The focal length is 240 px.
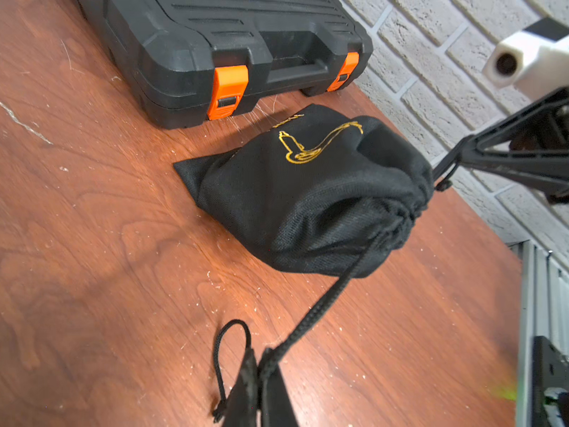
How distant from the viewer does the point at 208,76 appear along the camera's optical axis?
21.2 centimetres

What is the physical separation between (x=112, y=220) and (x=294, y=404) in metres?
0.20

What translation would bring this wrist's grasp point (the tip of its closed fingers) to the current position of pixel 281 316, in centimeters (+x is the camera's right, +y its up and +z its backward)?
(0.6, -3.3, -11.8)

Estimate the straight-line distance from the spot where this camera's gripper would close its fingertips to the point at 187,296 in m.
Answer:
0.11

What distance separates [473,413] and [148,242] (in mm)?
365

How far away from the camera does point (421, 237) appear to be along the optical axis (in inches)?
14.54

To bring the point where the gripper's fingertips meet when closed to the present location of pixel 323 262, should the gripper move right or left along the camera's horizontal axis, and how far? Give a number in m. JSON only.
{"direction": "right", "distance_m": 0.033}

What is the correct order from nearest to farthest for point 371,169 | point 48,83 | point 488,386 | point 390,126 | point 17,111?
point 371,169
point 17,111
point 48,83
point 488,386
point 390,126

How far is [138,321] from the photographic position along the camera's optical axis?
6.26 inches

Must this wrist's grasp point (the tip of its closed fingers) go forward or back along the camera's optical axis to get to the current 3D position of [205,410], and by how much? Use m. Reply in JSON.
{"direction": "forward", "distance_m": 0.062}

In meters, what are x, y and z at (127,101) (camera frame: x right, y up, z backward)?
(-0.162, 0.107, -0.233)

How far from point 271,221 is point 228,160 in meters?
0.08

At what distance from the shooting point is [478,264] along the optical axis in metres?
0.41

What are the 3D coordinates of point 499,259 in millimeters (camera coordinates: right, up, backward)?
(366, -74, -449)

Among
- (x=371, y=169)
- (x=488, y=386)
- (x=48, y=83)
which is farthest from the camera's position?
(x=488, y=386)

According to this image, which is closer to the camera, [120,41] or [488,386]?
[120,41]

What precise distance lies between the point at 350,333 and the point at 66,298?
9.33 inches

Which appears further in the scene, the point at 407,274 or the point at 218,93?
the point at 407,274

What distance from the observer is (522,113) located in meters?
0.22

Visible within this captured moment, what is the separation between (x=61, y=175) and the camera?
17.5 centimetres

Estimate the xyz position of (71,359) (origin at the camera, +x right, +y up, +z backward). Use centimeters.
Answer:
(-13.3, -8.5, -13.3)

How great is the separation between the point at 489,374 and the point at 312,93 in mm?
416

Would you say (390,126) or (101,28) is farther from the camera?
(390,126)

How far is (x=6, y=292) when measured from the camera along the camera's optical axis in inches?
5.18

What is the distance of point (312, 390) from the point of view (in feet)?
0.65

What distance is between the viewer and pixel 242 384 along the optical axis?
0.07 m

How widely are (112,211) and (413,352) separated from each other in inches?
12.66
